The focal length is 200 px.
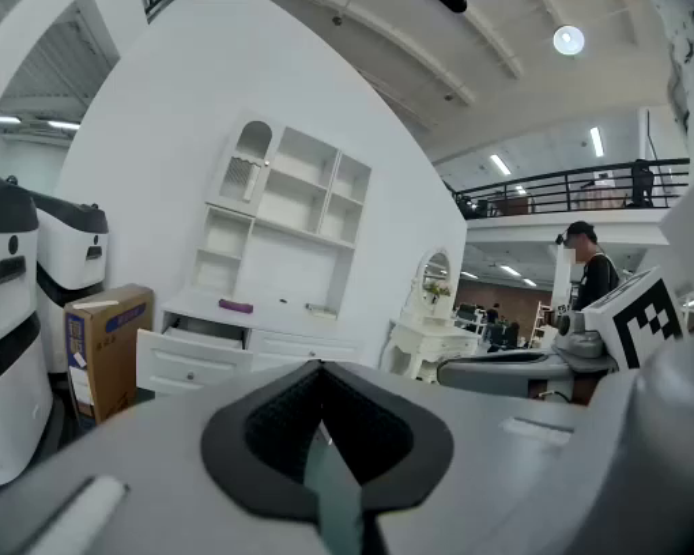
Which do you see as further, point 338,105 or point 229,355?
point 338,105

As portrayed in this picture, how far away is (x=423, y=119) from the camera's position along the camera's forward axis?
4.285m

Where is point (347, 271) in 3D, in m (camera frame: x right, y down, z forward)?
(0.005, -0.042, 1.405)

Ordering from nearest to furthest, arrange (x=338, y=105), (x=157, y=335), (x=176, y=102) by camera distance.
(x=157, y=335)
(x=176, y=102)
(x=338, y=105)

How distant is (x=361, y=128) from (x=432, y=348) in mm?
1992

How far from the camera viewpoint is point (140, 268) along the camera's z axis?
917 mm

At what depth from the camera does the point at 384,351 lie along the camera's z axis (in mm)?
1904

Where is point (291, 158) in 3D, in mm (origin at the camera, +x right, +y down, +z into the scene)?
(-389, -872, 1314)

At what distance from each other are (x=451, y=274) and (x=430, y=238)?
0.528m

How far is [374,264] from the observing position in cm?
177.1

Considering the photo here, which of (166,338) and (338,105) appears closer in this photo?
(166,338)

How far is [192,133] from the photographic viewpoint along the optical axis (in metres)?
0.944

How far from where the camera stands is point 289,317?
1078 millimetres

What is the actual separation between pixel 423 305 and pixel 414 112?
192.27 inches

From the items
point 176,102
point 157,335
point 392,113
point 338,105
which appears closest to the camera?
point 157,335

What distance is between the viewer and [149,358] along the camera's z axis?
445 millimetres

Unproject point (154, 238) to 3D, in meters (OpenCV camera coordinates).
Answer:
(-1.195, -0.227, 0.941)

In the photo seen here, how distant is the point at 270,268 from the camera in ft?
4.455

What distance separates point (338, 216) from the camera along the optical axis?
155.1 cm

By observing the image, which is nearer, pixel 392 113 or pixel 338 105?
pixel 338 105

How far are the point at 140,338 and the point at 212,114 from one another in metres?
1.459

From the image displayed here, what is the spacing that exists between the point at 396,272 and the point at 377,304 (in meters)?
0.348

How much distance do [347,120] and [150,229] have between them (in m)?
1.740
